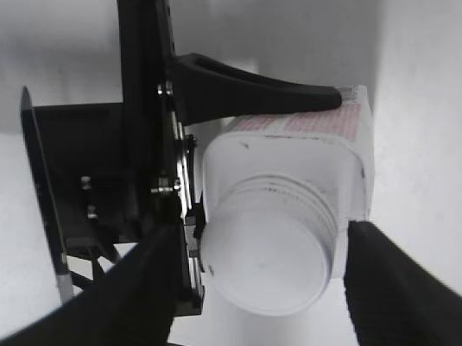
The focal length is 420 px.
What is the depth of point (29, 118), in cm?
11.3
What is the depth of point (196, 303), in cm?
22.4
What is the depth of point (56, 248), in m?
0.123
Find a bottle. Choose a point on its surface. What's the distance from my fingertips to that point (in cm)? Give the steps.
Where the fingertips would meet: at (262, 254), depth ≈ 12.1 cm
Bottle: at (287, 179), depth ≈ 13.6 cm
Forward = object depth - fingertip depth = 13.6 - 12.1 = 1.5 cm
Right of the fingertips ≈ 0.8 cm
Down from the fingertips ≈ -2.1 cm
Total distance = √(forward² + right² + down²) = √(1.5² + 0.8² + (-2.1)²) = 2.7 cm
